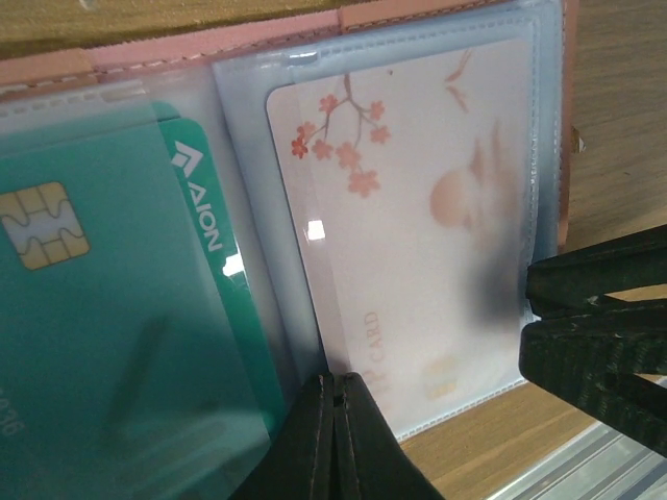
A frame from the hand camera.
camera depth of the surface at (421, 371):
0.102 m
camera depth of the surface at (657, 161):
0.139 m
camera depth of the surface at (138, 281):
0.065 m
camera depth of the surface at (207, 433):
0.078 m
